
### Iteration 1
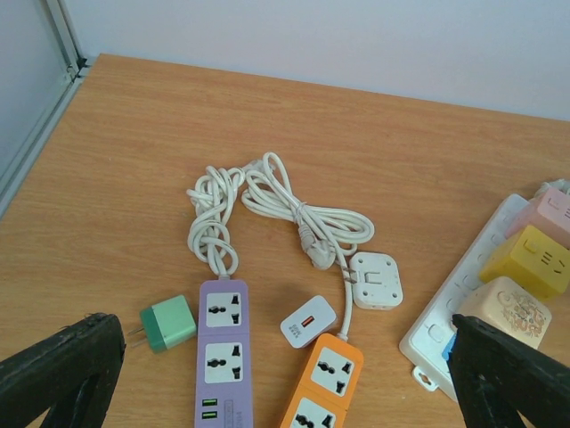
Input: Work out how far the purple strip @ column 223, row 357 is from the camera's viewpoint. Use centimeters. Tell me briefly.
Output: Looks like 31.8 centimetres.
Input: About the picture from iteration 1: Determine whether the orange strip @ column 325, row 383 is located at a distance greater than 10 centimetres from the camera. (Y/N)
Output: Y

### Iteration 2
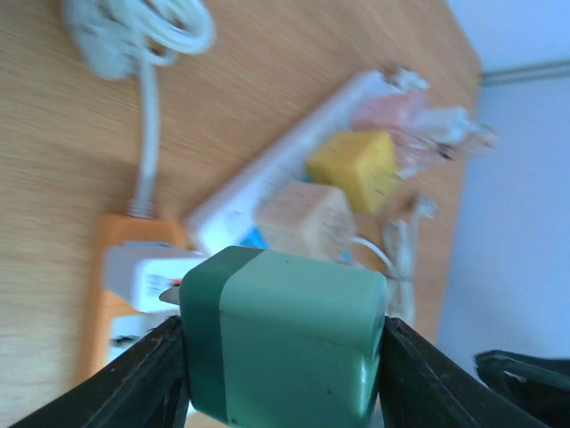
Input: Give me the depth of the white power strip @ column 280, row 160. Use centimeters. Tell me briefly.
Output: About 31.1 centimetres from the camera.
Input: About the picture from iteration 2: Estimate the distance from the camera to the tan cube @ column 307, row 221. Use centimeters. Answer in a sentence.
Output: The tan cube @ column 307, row 221 sits about 25.7 centimetres away.
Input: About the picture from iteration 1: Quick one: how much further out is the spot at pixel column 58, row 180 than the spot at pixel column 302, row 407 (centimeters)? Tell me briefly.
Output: 13.1 centimetres more distance.
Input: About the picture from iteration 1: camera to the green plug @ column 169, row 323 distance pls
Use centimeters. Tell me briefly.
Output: Estimated at 33.2 centimetres.
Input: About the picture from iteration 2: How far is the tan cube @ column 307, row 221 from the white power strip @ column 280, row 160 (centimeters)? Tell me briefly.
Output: Somewhere around 7.8 centimetres.
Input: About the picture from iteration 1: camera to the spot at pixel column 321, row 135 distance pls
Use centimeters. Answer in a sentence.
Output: The camera is 54.9 centimetres from the spot at pixel column 321, row 135.
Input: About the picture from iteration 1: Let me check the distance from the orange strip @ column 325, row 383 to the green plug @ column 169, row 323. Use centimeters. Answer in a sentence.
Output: That's roughly 15.6 centimetres.
